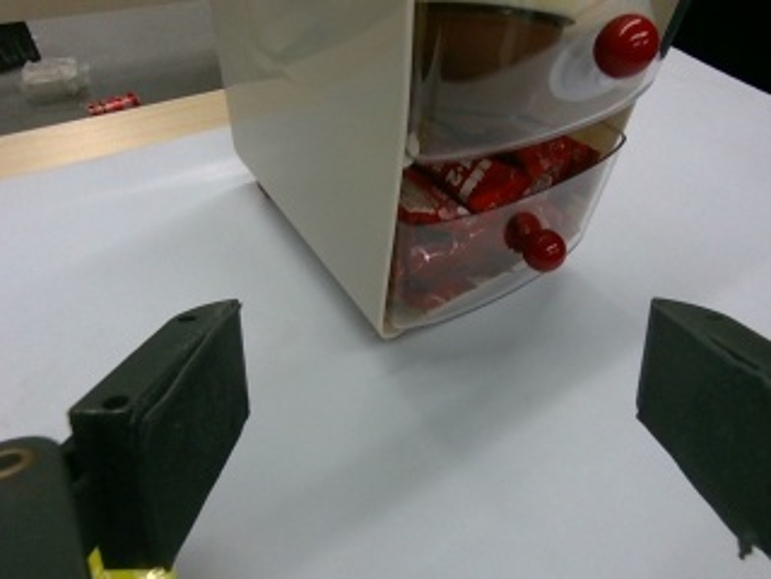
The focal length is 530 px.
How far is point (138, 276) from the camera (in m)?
0.26
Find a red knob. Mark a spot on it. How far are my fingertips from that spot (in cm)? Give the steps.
Where the fingertips would meet: pixel (447, 324), depth ≈ 11.4 cm
Red knob: pixel (627, 42), depth ≈ 14.6 cm
Ahead = object depth - fingertip depth = 14.6 - 11.4 = 3.2 cm
Right of the fingertips ≈ 5.4 cm
Down from the fingertips ≈ -7.7 cm
Total distance = √(ahead² + right² + down²) = √(3.2² + 5.4² + (-7.7)²) = 9.9 cm
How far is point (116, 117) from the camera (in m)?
0.40
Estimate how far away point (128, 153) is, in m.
0.33
